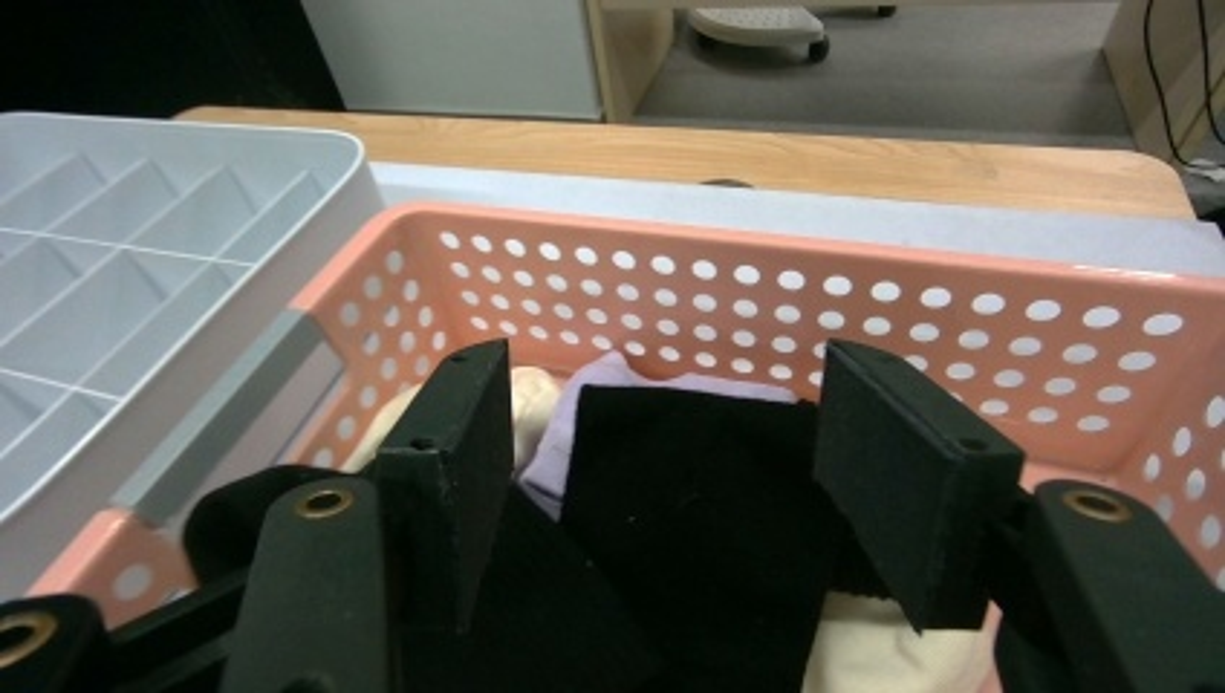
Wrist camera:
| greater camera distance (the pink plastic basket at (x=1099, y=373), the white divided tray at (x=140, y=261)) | The white divided tray. |
